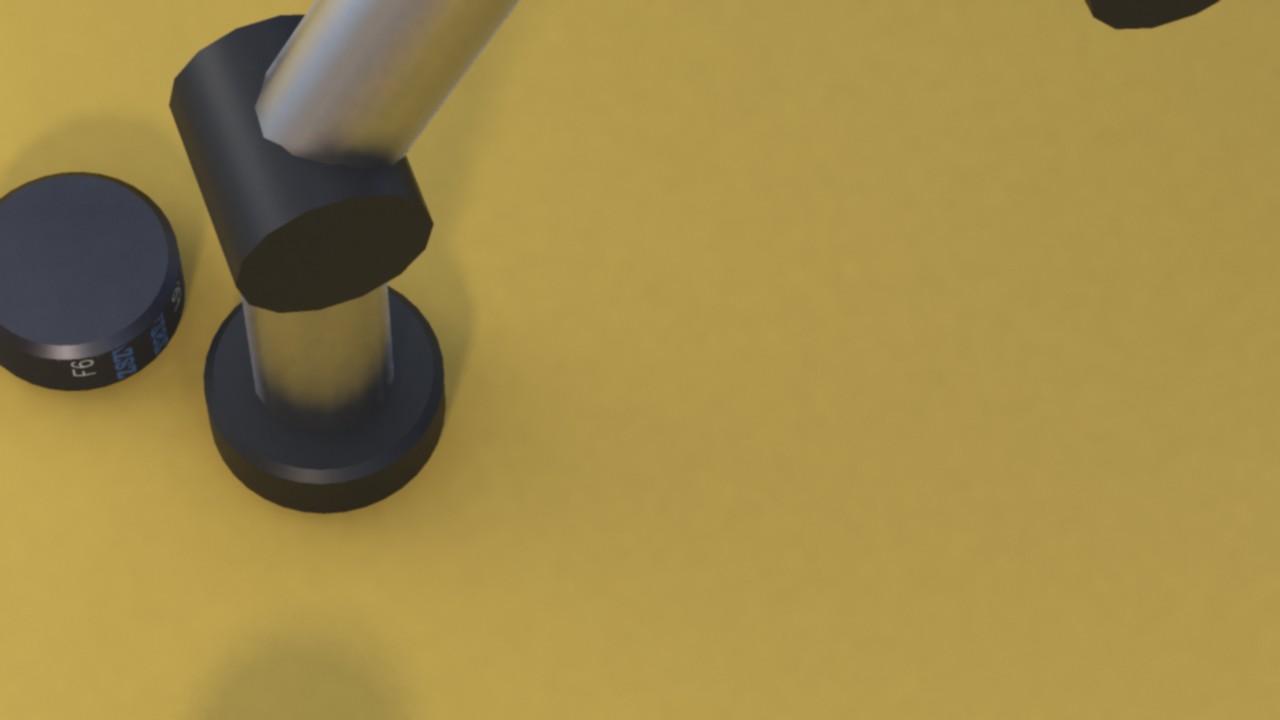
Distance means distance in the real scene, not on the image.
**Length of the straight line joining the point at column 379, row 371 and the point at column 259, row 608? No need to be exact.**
0.1 m

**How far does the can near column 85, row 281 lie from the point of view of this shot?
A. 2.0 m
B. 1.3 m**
B.

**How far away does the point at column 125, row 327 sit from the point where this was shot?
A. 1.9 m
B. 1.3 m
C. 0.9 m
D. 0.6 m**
B.

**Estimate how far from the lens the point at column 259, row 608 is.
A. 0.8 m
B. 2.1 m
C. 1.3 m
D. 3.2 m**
C.

